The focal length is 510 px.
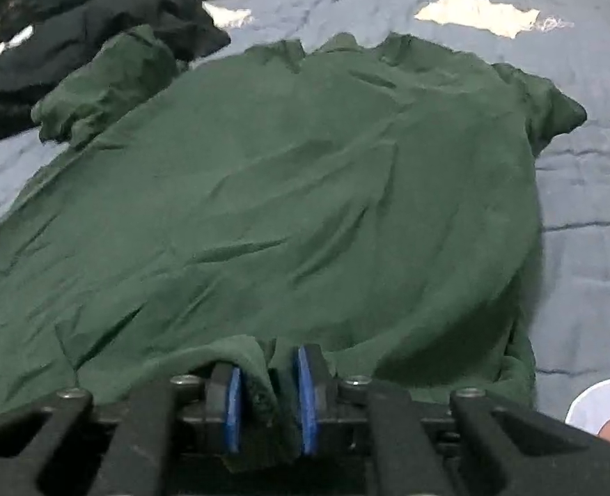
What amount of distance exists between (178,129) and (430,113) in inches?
9.50

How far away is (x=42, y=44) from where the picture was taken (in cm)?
59.8

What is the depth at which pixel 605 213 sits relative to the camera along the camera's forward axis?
34.3 centimetres

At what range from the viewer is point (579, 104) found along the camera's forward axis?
0.454 m

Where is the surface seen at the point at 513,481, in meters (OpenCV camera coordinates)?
(0.030, 0.033, 0.064)

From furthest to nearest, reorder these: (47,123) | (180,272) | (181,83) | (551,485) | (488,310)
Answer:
(181,83)
(47,123)
(180,272)
(488,310)
(551,485)

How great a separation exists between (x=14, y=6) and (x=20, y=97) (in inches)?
10.65

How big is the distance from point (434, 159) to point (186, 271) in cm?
18.9

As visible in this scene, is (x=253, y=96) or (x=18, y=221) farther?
(x=253, y=96)

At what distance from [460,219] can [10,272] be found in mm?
309

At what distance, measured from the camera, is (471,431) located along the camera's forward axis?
83 millimetres

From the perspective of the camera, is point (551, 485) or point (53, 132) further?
point (53, 132)

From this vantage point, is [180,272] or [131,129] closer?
[180,272]

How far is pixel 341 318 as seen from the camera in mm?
268

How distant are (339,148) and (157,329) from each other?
0.712ft

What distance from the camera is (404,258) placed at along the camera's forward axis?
0.298 meters

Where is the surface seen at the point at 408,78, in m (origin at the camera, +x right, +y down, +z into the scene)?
(0.103, -0.165, 0.485)

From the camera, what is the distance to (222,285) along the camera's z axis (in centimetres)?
29.2

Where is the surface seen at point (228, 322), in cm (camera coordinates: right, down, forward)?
(-4.0, 4.0, 27.2)

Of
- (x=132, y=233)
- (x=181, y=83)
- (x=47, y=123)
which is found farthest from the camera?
(x=181, y=83)

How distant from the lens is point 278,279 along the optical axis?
30.0 centimetres

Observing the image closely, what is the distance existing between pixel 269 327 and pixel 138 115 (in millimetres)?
332

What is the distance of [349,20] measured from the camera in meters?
0.787
